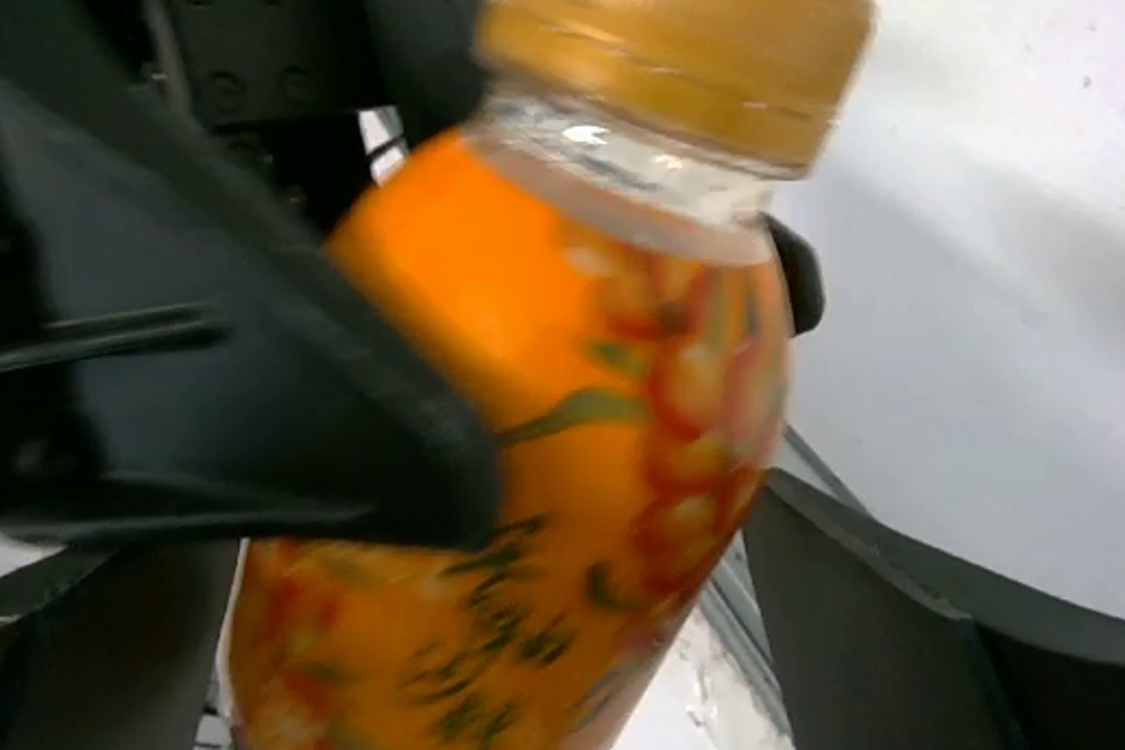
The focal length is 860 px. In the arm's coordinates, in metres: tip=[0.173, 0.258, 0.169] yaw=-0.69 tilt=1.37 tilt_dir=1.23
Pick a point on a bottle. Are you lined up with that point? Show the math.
Bottle: at (570, 249)
Going straight down, the gripper lands at: (1048, 541)
Error right in the picture ≈ 0.060 m, ignoring height (the point only appears left of the landing spot because of the viewpoint)
Error up in the picture ≈ 0.013 m
Picture right, in the arm's axes = (cos(yaw), sin(yaw)) = (cos(-0.69), sin(-0.69)) = (0.771, -0.637)
Picture up, in the arm's axes = (-sin(yaw), cos(yaw)) = (0.637, 0.771)
Move = error right × picture right + error up × picture up = 0.060 × (0.771, -0.637) + 0.013 × (0.637, 0.771) = (0.055, -0.028) m
Goal = tip + move = (0.173, 0.258) + (0.055, -0.028) = (0.228, 0.230) m
Distance to move = √(0.055² + (-0.028)²) = 0.062 m
Lined up (within 0.02 m)? 0.062 ≥ 0.02, so no
